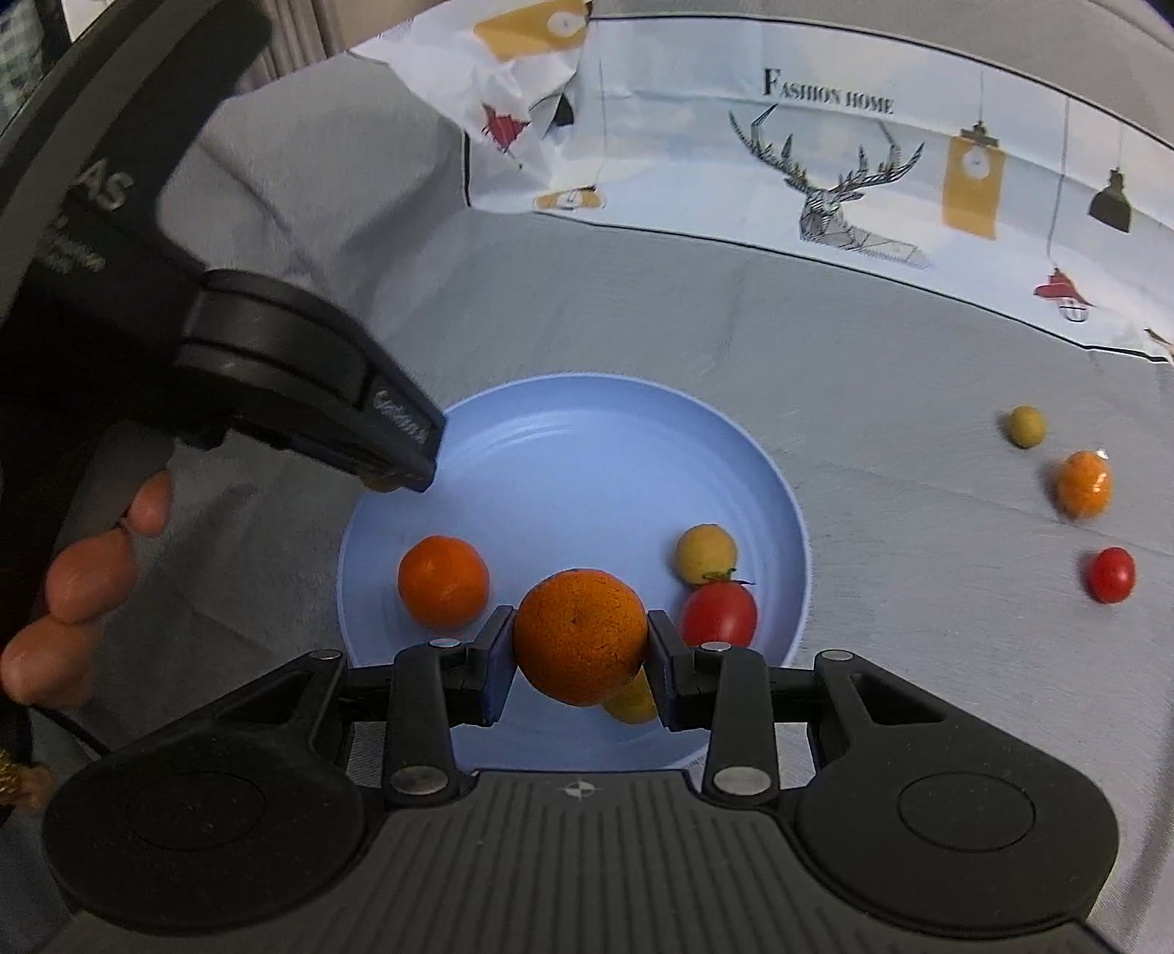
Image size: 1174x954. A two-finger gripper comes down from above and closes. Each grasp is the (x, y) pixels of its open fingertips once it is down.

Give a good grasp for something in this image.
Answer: [[996, 408], [1051, 456]]

